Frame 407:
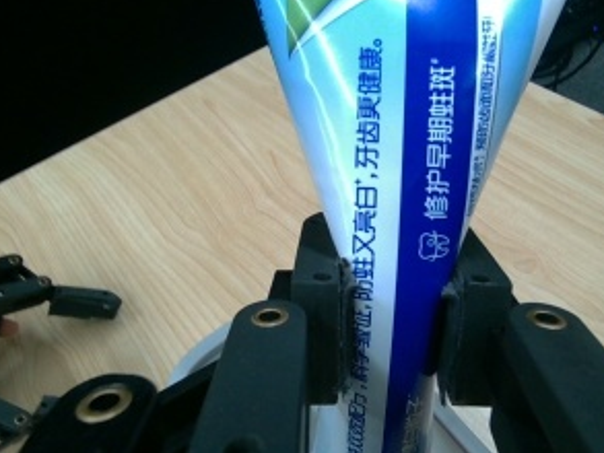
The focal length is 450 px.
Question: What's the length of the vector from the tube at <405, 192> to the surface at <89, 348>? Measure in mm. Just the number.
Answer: 301

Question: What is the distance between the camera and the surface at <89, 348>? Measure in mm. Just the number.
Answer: 311

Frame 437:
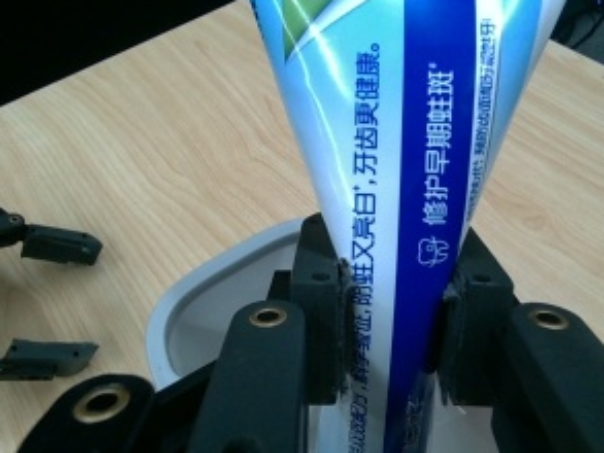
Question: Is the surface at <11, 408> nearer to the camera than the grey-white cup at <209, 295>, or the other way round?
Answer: grey-white cup at <209, 295>

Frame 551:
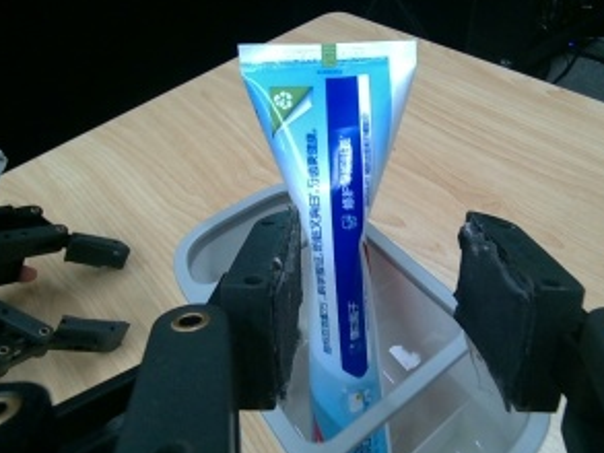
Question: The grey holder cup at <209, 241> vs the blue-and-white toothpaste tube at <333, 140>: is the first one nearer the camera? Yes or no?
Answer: no

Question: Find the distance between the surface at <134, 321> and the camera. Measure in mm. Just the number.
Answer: 319

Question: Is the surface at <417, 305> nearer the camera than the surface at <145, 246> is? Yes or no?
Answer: yes

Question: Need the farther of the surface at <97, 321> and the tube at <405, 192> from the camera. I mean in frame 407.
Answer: surface at <97, 321>

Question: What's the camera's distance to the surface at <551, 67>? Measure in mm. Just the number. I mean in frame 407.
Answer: 1424

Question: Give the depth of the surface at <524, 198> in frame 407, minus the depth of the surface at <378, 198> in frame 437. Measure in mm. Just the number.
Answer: 255

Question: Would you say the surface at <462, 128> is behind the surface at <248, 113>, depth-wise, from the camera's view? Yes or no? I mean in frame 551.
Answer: no

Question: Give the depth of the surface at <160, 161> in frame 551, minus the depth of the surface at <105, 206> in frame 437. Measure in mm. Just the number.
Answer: 109

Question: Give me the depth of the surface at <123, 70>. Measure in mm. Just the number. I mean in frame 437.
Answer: 418

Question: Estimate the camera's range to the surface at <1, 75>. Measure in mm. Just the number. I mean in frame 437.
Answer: 615

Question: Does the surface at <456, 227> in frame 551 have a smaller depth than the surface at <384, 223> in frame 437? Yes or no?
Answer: no

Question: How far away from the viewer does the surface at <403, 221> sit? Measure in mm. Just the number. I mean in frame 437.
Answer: 71

